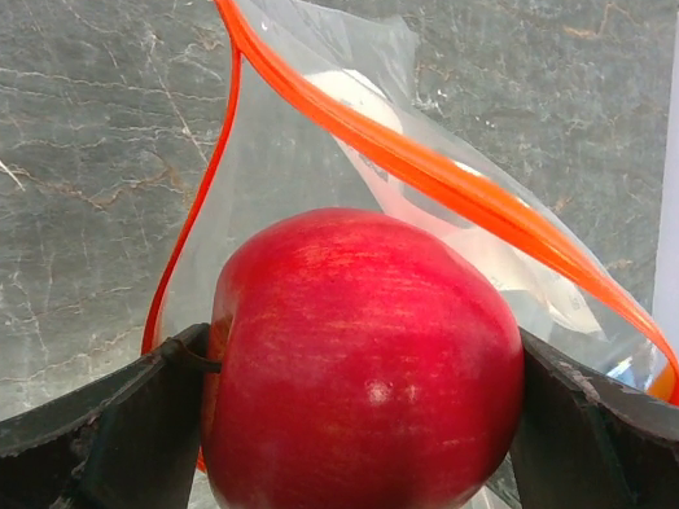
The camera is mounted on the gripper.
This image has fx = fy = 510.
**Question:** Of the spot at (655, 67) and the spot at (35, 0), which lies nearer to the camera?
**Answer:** spot at (35, 0)

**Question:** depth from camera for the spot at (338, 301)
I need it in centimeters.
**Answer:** 10

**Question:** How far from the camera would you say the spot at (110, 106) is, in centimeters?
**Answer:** 23

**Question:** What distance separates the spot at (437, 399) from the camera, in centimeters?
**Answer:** 10

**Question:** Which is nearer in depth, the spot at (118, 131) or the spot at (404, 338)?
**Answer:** spot at (404, 338)

